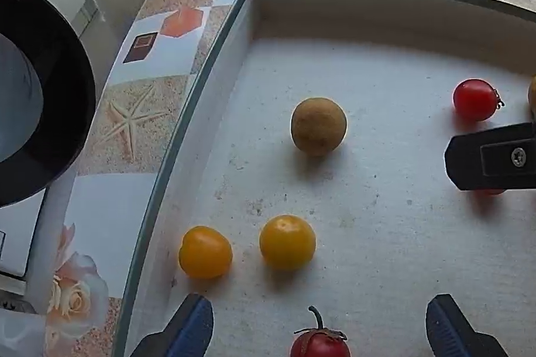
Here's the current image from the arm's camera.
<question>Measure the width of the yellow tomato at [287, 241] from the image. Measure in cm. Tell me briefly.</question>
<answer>About 2.1 centimetres, judging by the image.</answer>
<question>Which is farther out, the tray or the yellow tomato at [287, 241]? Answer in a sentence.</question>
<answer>It would be the tray.</answer>
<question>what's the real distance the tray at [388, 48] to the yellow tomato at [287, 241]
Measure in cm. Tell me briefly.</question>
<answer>Just about 12.6 centimetres.</answer>
